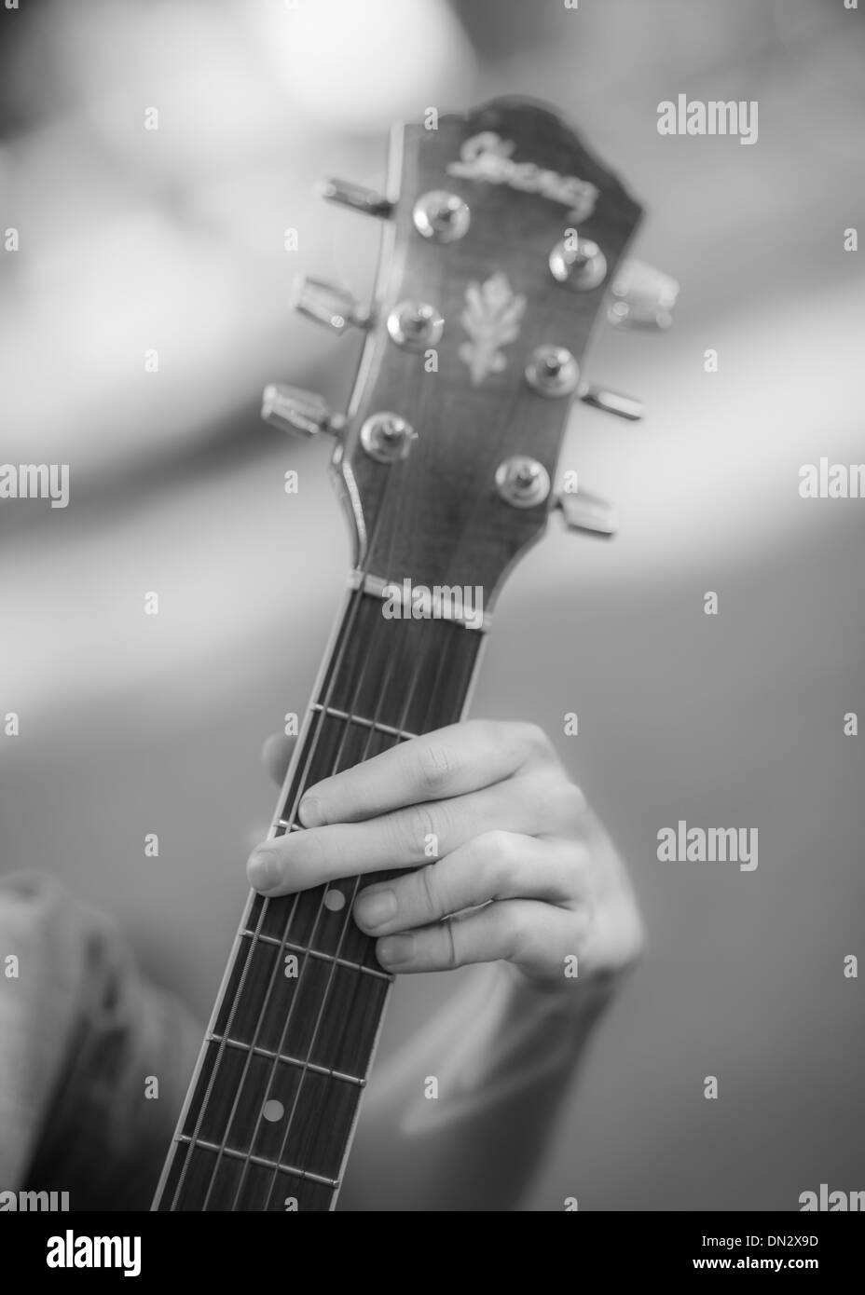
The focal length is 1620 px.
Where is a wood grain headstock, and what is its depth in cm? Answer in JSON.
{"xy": [470, 339], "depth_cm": 48.7}
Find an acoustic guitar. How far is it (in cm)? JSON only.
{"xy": [409, 580], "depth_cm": 48.4}
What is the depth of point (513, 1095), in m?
0.61
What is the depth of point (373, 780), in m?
0.47
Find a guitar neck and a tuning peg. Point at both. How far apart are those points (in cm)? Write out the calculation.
Guitar neck: pixel (308, 949), depth ≈ 47.1 cm
Tuning peg: pixel (298, 411), depth ≈ 47.2 cm
Gap across the image ≈ 15.7 cm
Depth gap = 47.2 - 47.1 = 0.1 cm
Total distance = sqrt(gap across the image^2 + depth gap^2) = sqrt(15.7^2 + 0.1^2) = 15.7 cm
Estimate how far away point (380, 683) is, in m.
0.48
